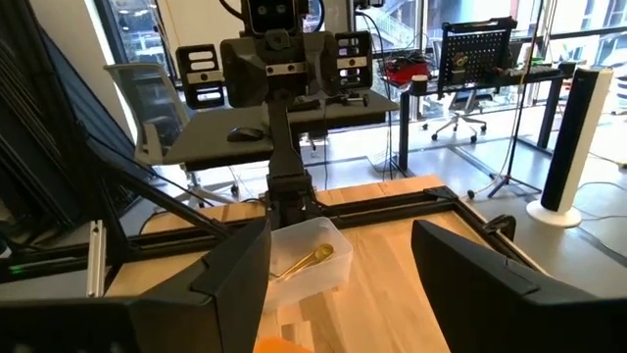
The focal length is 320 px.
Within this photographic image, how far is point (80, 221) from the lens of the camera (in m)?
2.474

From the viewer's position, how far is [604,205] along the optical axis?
213.7cm

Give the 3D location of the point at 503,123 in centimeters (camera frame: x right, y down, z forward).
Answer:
(208.9, -60.2, 359.3)

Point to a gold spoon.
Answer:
(306,260)

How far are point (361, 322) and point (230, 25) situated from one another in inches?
114.76

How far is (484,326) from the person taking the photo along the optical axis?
2.71 inches

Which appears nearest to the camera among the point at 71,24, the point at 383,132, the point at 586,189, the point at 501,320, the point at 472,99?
the point at 501,320

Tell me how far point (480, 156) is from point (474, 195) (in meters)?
0.807

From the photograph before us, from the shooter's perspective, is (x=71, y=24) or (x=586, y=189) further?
(x=71, y=24)

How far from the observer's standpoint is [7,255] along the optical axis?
64.6 centimetres

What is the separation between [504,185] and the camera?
247.7 centimetres

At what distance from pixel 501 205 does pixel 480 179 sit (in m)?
0.405

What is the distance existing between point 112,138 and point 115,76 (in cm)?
104.4

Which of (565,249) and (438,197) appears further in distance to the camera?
(565,249)

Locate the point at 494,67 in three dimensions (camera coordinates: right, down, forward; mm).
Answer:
(1211, -754, 2184)

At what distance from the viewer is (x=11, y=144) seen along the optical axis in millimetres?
2122

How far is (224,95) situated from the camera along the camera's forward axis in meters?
0.308

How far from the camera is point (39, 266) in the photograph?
64.0 cm
